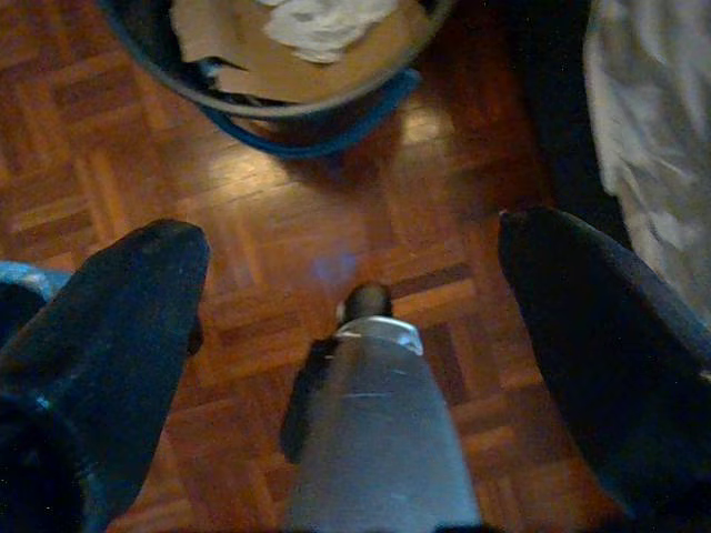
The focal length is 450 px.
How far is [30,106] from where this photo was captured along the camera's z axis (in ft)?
2.197

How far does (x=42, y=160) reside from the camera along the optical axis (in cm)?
67.2

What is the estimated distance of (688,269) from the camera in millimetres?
384

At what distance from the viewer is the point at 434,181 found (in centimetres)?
63.3

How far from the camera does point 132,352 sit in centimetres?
6.7

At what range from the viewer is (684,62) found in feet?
1.010

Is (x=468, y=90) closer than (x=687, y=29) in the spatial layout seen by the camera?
No

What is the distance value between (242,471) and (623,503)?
699 mm

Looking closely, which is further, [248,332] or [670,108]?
[248,332]

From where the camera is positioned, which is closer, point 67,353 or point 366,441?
point 67,353

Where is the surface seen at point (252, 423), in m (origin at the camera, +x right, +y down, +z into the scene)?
(-0.154, 0.242, 0.667)

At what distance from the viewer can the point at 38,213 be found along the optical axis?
2.223 ft

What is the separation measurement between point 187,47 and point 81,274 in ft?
1.445

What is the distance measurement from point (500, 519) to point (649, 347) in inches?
28.33

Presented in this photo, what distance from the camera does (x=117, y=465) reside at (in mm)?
65

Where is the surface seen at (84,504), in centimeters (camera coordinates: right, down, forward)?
(-3.7, 3.3, 6.0)

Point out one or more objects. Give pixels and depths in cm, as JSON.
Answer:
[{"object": "bin", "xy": [279, 100], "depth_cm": 45.7}]

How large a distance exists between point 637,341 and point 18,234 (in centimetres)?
83.9
